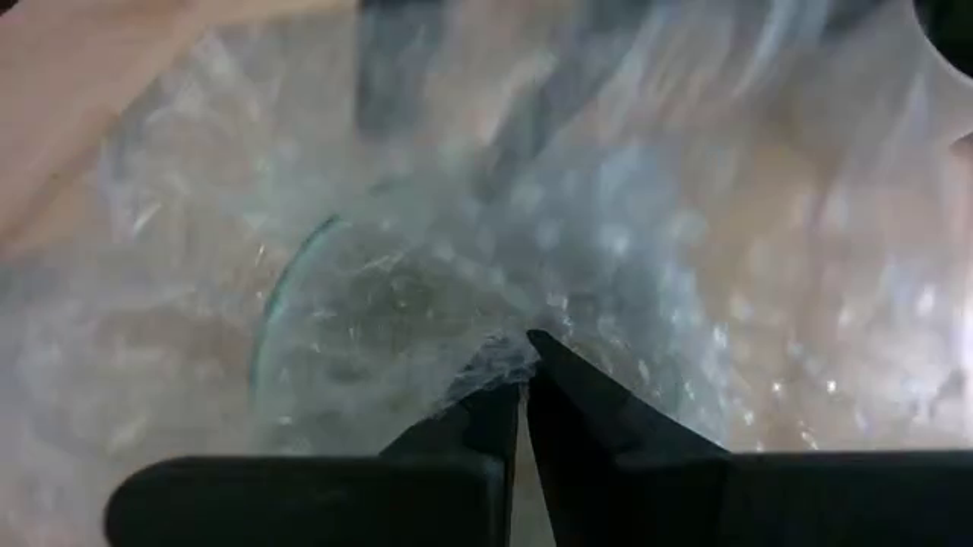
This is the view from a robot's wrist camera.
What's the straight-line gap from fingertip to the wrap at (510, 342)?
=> 0.015 metres
